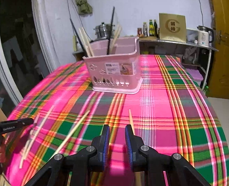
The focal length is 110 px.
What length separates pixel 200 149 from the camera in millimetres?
118

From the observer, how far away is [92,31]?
152.5 cm

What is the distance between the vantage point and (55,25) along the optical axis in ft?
3.136

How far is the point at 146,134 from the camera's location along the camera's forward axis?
17.3 cm

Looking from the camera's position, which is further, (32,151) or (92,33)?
(92,33)

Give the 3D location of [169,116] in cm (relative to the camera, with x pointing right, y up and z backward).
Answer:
(11.3, -4.7, -19.5)

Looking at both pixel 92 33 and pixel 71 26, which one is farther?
pixel 92 33

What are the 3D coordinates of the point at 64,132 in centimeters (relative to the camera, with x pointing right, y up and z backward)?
(-11.2, -8.7, -20.6)

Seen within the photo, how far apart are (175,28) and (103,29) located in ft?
2.817

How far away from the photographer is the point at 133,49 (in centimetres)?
25.6

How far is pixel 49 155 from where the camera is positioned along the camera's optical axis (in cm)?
15.9

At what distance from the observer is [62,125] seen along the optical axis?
0.227 metres

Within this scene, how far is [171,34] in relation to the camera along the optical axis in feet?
2.822

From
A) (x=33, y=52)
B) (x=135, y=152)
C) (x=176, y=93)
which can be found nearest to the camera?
(x=135, y=152)

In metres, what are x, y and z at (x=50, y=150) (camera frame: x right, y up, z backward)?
(-0.137, -0.117, -0.170)

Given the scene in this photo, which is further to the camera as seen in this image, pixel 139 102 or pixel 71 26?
pixel 71 26

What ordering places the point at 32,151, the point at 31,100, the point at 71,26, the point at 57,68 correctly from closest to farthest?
the point at 32,151 < the point at 31,100 < the point at 57,68 < the point at 71,26

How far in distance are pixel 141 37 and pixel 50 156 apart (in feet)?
4.107

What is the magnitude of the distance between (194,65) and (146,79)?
4.319 ft

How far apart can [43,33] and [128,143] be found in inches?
55.28

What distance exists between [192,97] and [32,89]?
0.721 m

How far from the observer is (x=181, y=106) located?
0.681ft

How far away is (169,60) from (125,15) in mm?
1255
